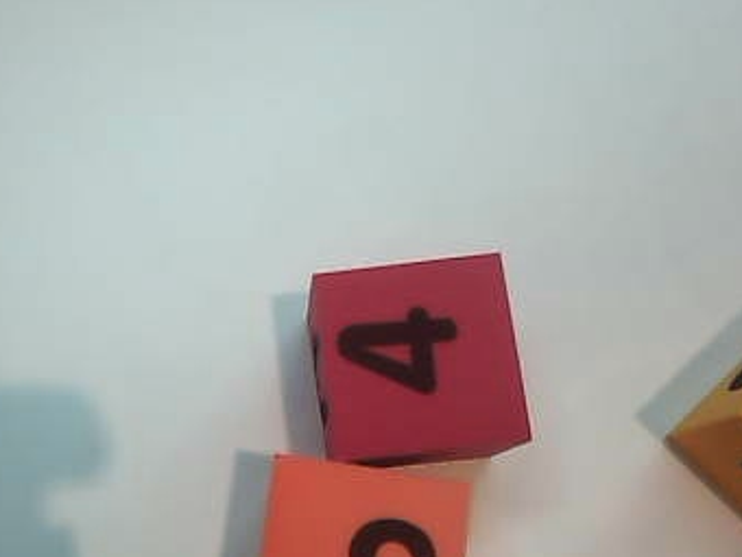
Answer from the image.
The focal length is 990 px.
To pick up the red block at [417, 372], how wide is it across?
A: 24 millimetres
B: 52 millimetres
B
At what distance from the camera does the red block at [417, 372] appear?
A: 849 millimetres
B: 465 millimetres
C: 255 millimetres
C
